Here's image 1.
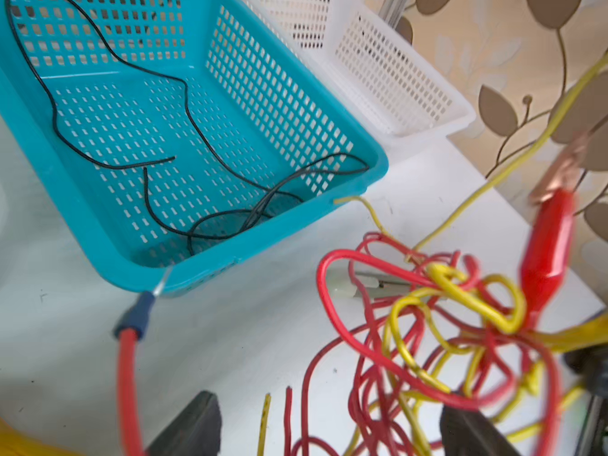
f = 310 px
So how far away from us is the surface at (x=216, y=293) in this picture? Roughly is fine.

approx. 286 mm

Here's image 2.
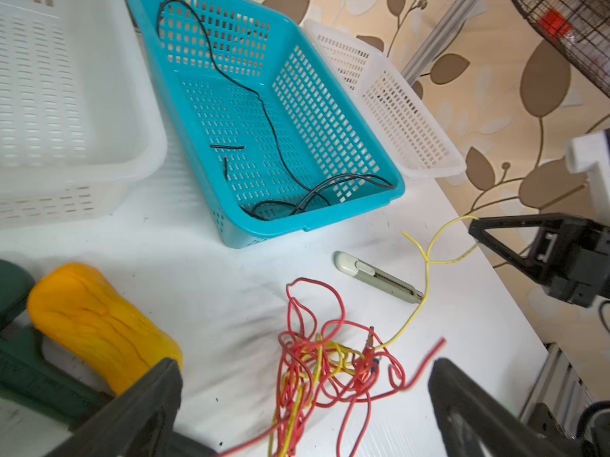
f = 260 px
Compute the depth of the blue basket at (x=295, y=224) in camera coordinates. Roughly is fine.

approx. 215 mm

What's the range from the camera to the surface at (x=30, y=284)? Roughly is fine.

approx. 183 mm

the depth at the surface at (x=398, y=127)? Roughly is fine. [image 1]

approx. 546 mm

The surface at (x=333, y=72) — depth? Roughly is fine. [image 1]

approx. 587 mm

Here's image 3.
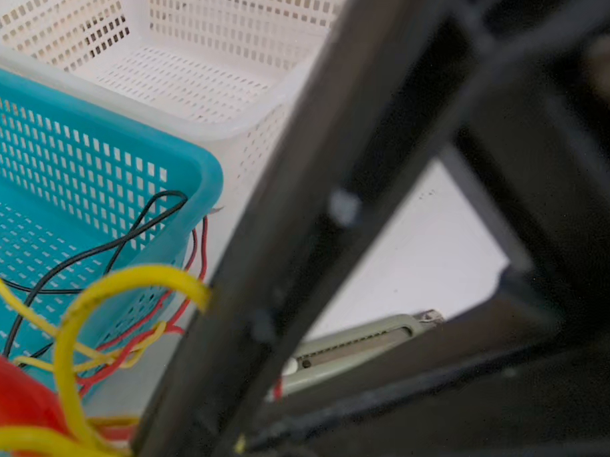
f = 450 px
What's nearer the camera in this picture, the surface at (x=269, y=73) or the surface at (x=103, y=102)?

the surface at (x=103, y=102)

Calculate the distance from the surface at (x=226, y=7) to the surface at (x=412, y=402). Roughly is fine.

approx. 529 mm

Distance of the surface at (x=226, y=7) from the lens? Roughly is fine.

approx. 520 mm

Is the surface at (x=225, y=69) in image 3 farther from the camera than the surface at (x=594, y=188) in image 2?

yes

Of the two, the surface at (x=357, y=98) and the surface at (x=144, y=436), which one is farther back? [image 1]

the surface at (x=357, y=98)

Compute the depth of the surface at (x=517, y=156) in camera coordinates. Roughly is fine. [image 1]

approx. 581 mm

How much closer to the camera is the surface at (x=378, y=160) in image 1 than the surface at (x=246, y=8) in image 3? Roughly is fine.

209 mm

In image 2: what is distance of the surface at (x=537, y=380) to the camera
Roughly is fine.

approx. 464 mm

